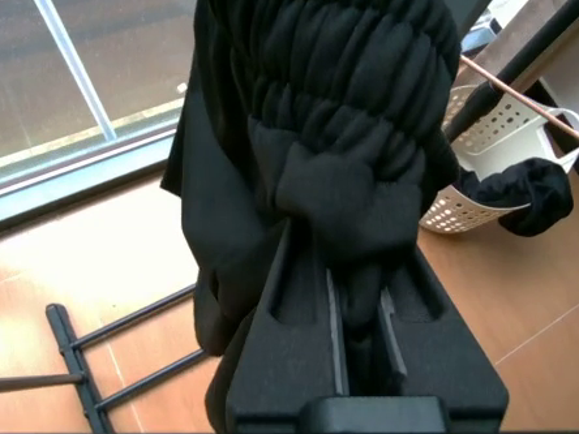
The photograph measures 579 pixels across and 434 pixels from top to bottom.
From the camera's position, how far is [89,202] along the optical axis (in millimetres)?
1295

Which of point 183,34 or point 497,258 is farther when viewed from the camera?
point 497,258

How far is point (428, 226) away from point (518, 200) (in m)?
0.299

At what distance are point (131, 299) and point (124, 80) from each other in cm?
59.0

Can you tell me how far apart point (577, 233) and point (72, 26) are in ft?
5.368

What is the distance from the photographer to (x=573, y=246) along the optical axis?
1.434 m

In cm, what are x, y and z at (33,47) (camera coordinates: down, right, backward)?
(-33.6, -50.6, -85.3)

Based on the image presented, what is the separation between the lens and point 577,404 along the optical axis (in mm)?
1251

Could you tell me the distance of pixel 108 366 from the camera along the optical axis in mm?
1132

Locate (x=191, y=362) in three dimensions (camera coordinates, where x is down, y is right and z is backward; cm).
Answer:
(39.5, -26.5, -115.7)

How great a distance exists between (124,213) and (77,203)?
0.453 ft

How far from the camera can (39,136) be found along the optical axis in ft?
3.650

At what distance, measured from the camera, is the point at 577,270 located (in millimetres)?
1405

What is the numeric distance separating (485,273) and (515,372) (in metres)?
0.314

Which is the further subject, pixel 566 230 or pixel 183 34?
pixel 566 230

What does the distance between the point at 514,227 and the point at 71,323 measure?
1.254 metres

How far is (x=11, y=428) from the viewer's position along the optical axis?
1.048 metres

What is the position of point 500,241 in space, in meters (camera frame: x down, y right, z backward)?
(0.084, 0.721, -1.410)

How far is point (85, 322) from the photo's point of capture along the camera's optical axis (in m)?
1.167

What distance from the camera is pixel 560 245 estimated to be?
143.0 centimetres

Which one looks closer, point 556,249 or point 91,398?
point 91,398
